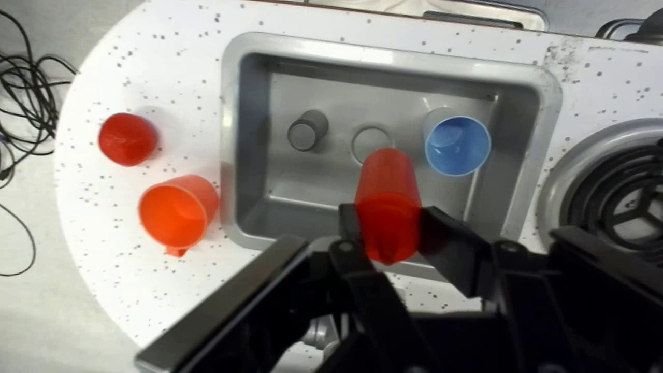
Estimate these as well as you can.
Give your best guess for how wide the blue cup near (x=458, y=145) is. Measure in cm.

Around 4.9 cm, I'd say.

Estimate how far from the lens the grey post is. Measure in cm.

Around 32.0 cm.

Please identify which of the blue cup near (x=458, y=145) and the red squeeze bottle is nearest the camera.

The red squeeze bottle is closest.

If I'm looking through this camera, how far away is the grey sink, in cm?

32.3 cm or so.

